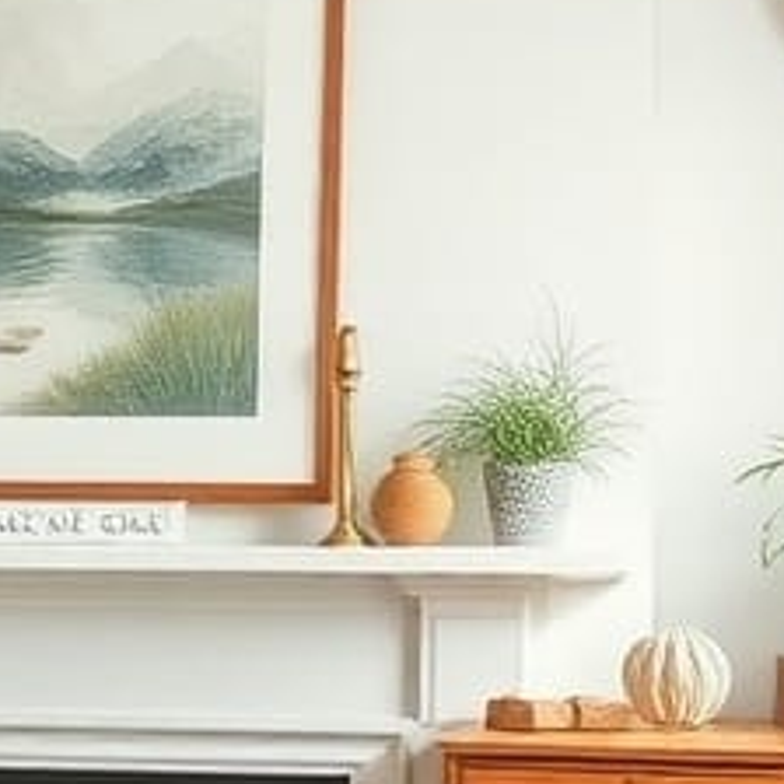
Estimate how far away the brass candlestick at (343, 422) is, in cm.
462.9
